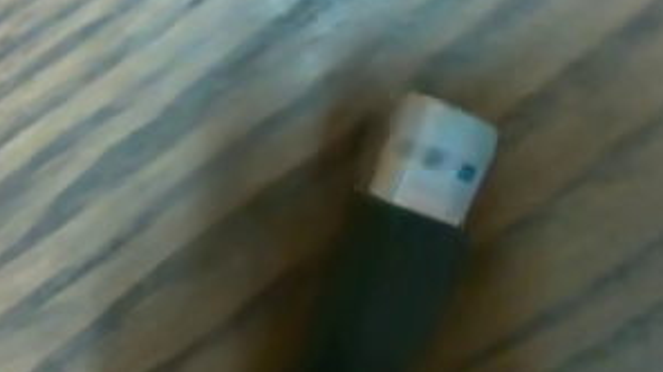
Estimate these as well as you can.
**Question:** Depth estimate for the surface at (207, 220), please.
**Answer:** Around 10 cm.

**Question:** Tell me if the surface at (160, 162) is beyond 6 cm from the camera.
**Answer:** yes

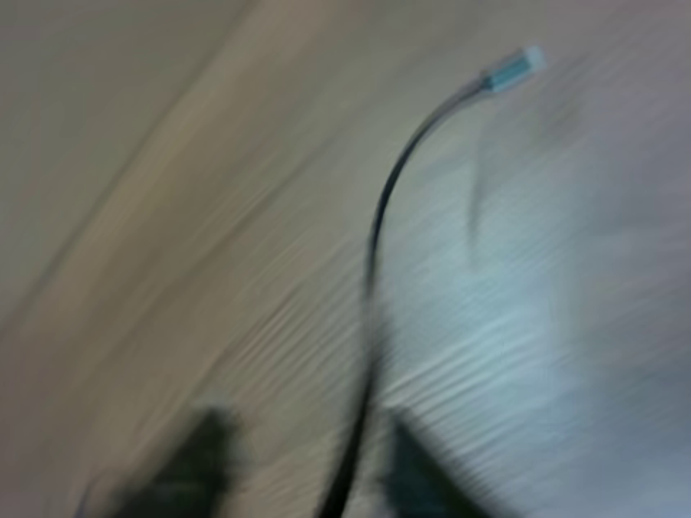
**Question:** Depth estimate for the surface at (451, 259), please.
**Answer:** Around 37 cm.

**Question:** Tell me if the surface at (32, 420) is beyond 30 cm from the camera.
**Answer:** yes

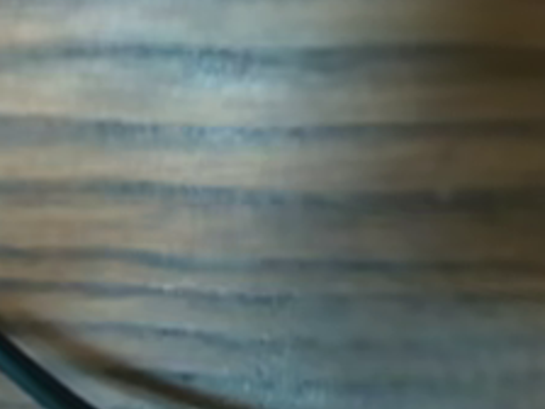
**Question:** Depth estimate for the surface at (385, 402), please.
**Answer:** Around 11 cm.

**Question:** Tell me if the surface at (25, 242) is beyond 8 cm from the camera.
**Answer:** yes

